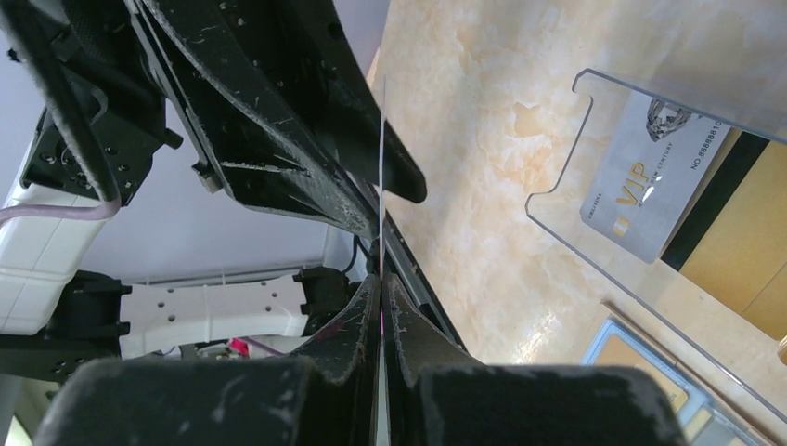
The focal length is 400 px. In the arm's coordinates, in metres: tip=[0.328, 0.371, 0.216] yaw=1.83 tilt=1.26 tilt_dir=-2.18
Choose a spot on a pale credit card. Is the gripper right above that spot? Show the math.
Pale credit card: at (667, 139)
Going straight down, the gripper lands at: (655, 255)
Gap right in the image ~ 0.006 m
Gap up in the image ~ 0.063 m
Image right, in the arm's axes = (cos(yaw), sin(yaw)) = (cos(1.83), sin(1.83)) = (-0.256, 0.967)
Image up, in the arm's axes = (-sin(yaw), cos(yaw)) = (-0.967, -0.256)
Move = gap right * image right + gap up * image up = 0.006 * (-0.256, 0.967) + 0.063 * (-0.967, -0.256) = (-0.062, -0.010) m
Goal = tip + move = (0.328, 0.371) + (-0.062, -0.010) = (0.266, 0.361) m
Length of the move = sqrt((-0.062)**2 + (-0.010)**2) = 0.063 m
Lined up (within 0.02 m)? 0.063 >= 0.02, so no
